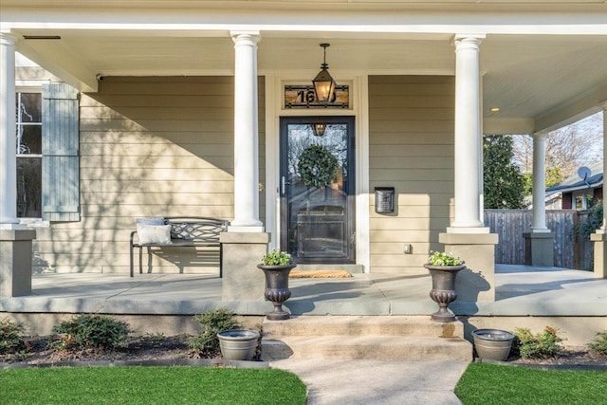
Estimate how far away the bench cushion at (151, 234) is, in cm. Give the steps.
Endpoints: (136, 234), (170, 234)
Physical span ≈ 37.4 cm
Apparent span = 170 − 136 = 34 px
Focal length ≈ 540 px
Distance = focal length × physical span ÷ apparent span = 540 × 37.4 ÷ 34 = 594.0 cm
